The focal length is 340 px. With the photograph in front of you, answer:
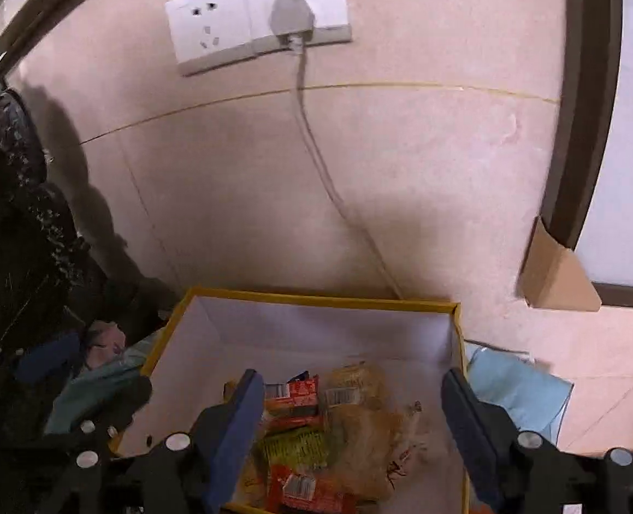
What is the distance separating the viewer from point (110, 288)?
0.44 m

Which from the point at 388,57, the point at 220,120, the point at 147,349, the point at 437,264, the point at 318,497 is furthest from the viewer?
the point at 147,349

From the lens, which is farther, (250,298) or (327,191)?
(250,298)

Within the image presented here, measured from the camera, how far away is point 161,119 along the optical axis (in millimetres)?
325

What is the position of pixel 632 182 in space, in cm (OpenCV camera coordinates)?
(26.0, -7.3, 18.4)

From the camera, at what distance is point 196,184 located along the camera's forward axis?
0.37 meters

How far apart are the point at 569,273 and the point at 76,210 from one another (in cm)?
69.6

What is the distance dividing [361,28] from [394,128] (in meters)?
0.09

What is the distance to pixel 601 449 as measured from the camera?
54.3 cm

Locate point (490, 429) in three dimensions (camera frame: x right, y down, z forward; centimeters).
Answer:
(4.6, 4.6, 7.3)

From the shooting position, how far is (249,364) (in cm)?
43.6

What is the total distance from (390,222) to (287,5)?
9.01 inches

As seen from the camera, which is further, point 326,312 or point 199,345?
point 199,345

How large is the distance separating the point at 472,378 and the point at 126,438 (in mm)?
401

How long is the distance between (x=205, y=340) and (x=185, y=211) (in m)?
0.17

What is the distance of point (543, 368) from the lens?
1.313 feet

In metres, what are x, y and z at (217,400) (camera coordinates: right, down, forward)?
(-0.135, 0.183, 0.400)

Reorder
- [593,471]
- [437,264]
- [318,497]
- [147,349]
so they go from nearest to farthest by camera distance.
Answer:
[593,471], [318,497], [437,264], [147,349]

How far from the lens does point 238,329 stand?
0.44 meters

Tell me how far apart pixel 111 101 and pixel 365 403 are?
1.519 feet

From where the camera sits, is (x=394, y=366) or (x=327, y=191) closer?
(x=327, y=191)

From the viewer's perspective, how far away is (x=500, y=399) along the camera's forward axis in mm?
321

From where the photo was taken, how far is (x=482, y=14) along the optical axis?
0.606ft
